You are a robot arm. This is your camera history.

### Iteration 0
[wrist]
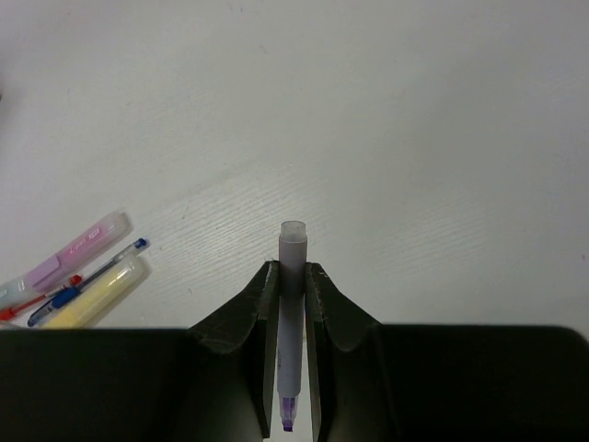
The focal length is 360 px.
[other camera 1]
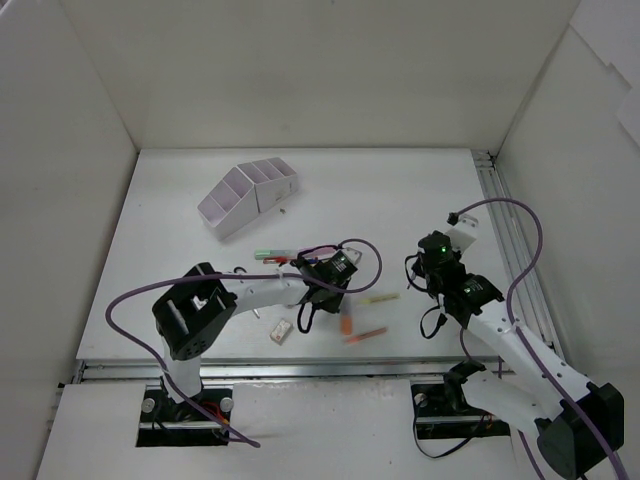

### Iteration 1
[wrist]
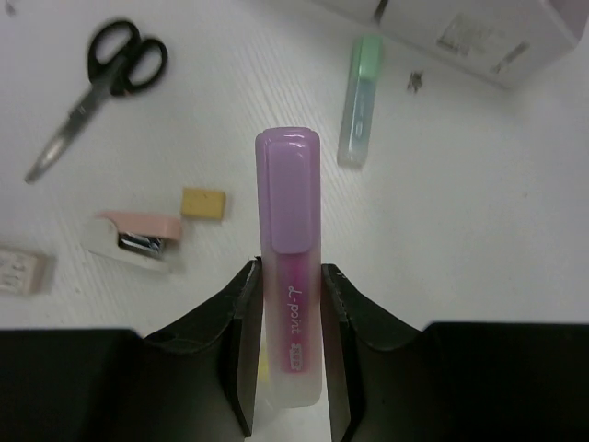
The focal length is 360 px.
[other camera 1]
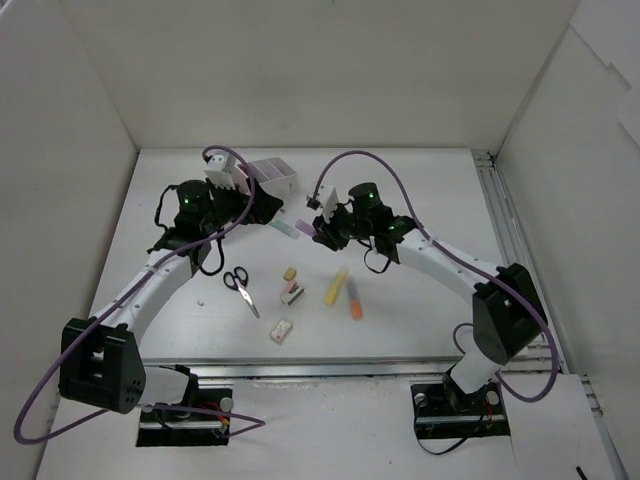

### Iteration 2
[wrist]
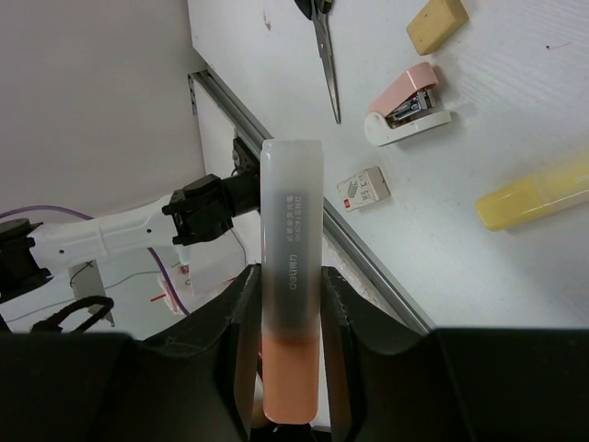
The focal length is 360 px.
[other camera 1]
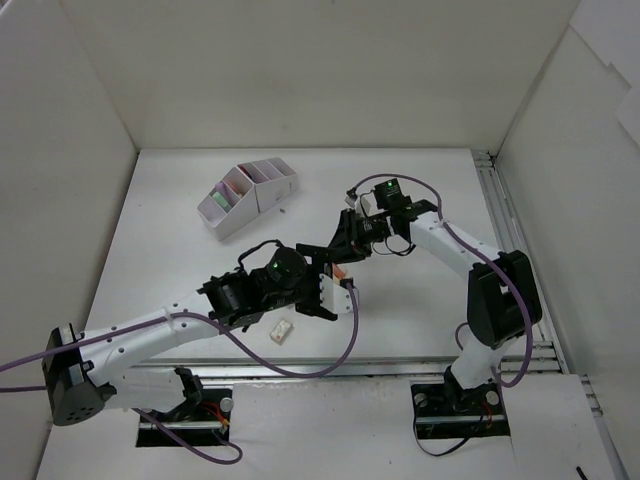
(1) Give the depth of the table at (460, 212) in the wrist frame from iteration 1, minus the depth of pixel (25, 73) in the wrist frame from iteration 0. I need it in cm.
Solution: -10.9 cm
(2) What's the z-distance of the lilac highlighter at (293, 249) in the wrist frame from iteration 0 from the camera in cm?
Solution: 13.8 cm
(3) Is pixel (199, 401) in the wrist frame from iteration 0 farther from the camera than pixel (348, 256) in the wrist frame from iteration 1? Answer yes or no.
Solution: no
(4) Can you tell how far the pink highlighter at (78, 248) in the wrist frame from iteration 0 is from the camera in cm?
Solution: 34.4 cm
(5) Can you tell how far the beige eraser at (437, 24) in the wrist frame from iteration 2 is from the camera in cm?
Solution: 21.3 cm
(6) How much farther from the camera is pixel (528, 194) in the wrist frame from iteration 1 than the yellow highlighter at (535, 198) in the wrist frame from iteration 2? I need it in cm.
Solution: 12.3 cm
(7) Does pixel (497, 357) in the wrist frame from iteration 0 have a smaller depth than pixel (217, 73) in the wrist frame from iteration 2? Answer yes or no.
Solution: yes
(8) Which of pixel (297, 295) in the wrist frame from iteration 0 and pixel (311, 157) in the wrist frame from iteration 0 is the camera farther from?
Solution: pixel (311, 157) in the wrist frame from iteration 0
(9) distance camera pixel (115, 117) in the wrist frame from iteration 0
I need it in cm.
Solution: 37.4 cm
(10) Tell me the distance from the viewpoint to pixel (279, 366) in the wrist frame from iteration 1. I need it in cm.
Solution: 14.4 cm
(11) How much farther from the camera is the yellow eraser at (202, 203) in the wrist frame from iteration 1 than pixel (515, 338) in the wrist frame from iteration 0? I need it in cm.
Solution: 24.8 cm
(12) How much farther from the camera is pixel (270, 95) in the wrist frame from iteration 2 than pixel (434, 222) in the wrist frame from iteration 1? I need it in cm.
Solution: 15.5 cm
